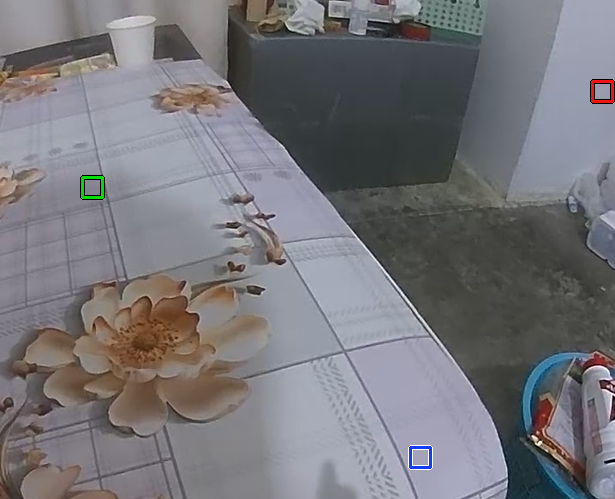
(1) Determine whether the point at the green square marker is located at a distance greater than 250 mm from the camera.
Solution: Yep.
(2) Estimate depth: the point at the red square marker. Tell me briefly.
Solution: About 1261 mm.
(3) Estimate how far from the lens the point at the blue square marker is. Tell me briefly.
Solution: Roughly 236 mm.
